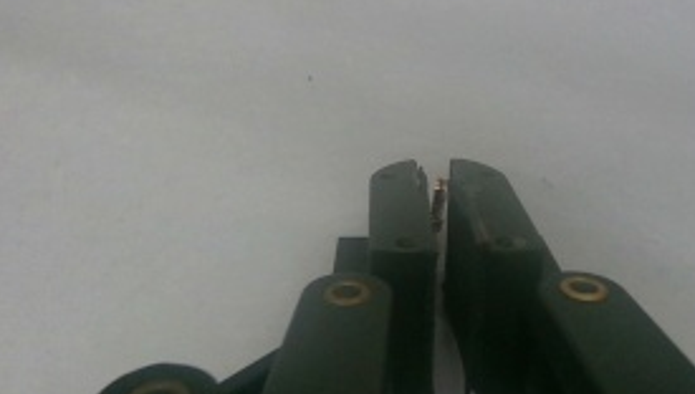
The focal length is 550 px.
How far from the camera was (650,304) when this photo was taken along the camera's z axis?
4.13 inches

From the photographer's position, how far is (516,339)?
78mm

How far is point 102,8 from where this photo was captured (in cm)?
14.8

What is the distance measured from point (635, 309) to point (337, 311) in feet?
0.124

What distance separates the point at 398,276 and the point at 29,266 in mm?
84

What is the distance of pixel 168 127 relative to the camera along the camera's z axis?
0.131 m

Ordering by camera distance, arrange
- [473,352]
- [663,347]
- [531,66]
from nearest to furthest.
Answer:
1. [663,347]
2. [473,352]
3. [531,66]

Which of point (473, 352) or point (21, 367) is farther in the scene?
point (21, 367)

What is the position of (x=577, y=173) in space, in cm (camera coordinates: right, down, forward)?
(5.1, -0.5, 11.8)

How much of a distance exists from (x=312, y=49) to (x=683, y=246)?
96 millimetres

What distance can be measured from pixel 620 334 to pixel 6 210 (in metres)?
0.124

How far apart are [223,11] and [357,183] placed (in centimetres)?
6.1

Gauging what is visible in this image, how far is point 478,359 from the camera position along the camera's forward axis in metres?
0.080

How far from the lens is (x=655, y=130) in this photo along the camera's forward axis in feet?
0.398

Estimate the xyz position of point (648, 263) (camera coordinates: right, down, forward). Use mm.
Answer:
(62, 14, 108)

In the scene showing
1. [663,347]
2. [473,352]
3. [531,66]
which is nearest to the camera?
[663,347]

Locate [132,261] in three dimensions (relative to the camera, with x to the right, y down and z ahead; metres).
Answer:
(-0.044, 0.013, 0.117)

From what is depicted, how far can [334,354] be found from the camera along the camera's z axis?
2.46 inches

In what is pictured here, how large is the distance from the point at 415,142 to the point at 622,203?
4.7 cm

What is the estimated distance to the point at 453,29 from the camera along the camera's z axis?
0.138 m

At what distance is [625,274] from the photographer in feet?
0.354

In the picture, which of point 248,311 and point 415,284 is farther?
point 248,311

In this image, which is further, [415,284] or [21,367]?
[21,367]
